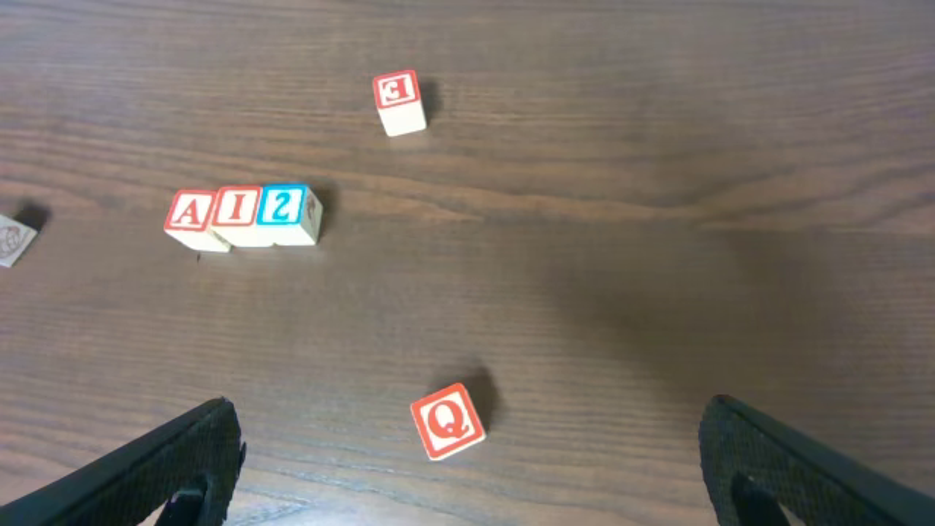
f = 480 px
From the camera's view, which side of the letter block seen at (449, 425) faces away from the pale block seen at (235, 225), left or right, so a sideways reach there won't hit the pale block seen at (235, 225)?
Right.
The pale block seen at (235, 225) sits toward which compass direction, east or west, if this photo was taken with the camera level and looking north?
West.
